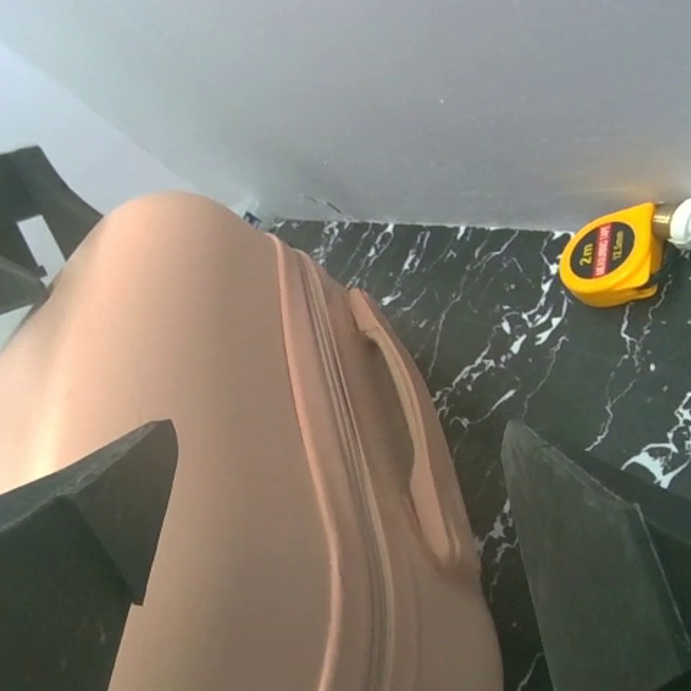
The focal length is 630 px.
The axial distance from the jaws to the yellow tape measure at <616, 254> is 187 millimeters.
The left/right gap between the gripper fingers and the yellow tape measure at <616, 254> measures 158 millimeters to the right.
